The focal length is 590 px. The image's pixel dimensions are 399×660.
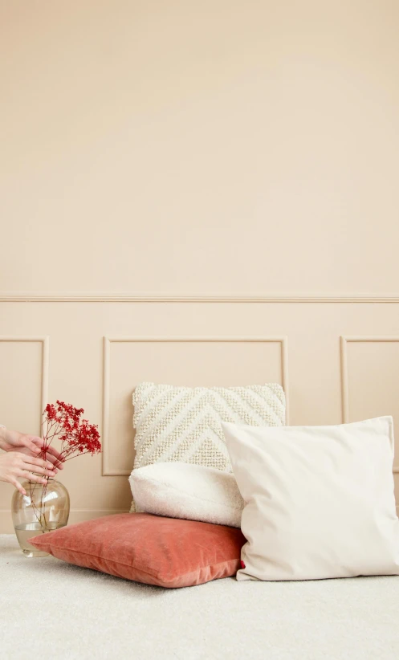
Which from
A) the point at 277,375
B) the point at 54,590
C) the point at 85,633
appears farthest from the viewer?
the point at 277,375

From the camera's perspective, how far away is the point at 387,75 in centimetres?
248

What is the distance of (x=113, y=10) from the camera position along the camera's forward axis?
2.43 m

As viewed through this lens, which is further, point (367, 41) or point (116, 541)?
point (367, 41)

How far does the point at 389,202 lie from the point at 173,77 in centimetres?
103

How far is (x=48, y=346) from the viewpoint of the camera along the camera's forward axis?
2.27m

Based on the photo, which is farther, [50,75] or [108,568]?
[50,75]

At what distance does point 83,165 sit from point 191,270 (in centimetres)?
61

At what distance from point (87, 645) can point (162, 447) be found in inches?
44.1

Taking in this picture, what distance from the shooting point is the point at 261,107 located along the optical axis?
8.00 ft

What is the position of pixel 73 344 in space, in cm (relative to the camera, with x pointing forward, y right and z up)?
(228, -49, -5)

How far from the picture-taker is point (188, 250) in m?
2.34

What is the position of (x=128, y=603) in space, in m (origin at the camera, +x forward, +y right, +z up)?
(1.21, -0.15, -0.56)

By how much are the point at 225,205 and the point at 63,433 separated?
1098 millimetres

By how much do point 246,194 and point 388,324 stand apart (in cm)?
78

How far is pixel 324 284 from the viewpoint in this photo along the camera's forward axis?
2.37 meters

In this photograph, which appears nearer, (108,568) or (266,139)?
(108,568)

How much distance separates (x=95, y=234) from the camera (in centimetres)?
233

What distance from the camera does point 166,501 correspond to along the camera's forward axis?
61.6 inches

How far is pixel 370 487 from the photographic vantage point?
144cm

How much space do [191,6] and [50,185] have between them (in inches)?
38.0

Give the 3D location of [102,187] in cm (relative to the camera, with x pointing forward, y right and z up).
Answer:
(236, -39, 57)

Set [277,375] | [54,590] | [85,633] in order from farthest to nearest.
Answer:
1. [277,375]
2. [54,590]
3. [85,633]
